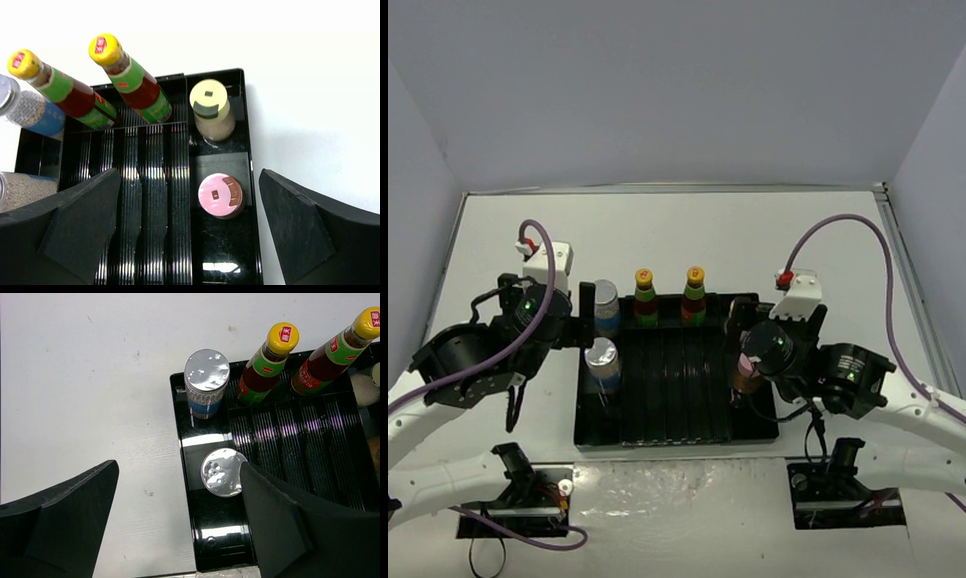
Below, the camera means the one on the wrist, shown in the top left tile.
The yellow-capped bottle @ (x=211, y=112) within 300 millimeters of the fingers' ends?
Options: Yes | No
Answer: Yes
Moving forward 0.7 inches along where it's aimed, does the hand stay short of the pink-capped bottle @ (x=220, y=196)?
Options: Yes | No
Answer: Yes
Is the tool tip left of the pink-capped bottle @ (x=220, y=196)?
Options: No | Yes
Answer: Yes
